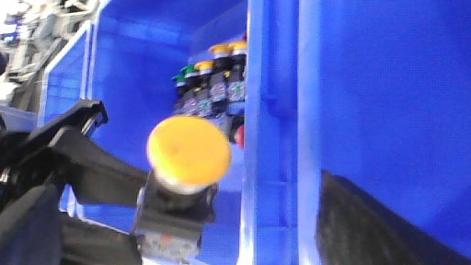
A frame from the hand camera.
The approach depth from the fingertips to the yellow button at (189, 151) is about 2.7 inches.
